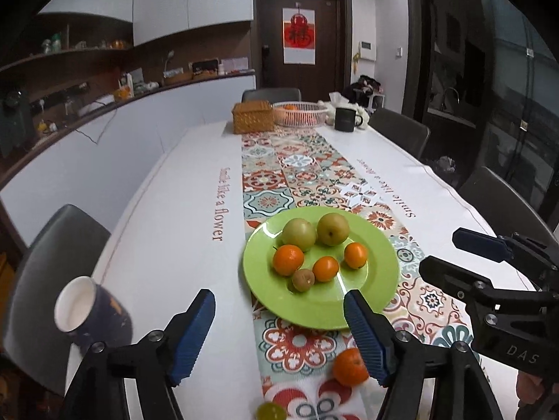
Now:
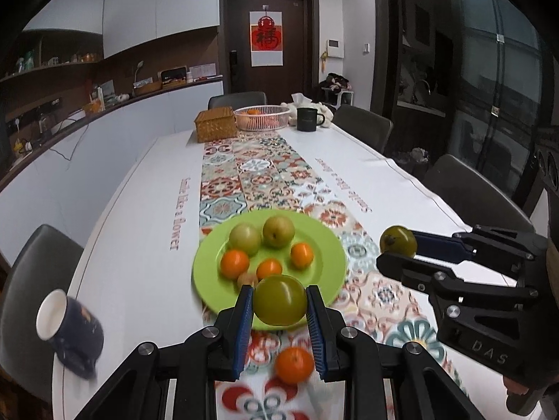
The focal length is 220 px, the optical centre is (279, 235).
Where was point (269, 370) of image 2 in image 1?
[324, 372]
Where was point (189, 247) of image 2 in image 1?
[234, 239]
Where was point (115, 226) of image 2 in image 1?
[148, 212]
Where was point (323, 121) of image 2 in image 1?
[361, 123]
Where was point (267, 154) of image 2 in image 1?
[308, 151]
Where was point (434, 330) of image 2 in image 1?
[472, 337]
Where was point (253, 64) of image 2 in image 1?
[285, 60]
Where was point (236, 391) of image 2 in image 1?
[289, 394]
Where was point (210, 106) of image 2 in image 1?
[244, 99]
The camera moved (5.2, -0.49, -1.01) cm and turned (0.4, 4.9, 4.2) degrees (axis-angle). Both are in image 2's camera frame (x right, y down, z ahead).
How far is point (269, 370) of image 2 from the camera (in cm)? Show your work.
Match in image 1: (324, 372)
Lens distortion: too large to triangulate
Estimated depth ≈ 20.8 cm
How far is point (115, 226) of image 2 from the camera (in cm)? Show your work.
Match in image 1: (148, 212)
Lens distortion: too large to triangulate
Estimated depth ≈ 39.8 cm
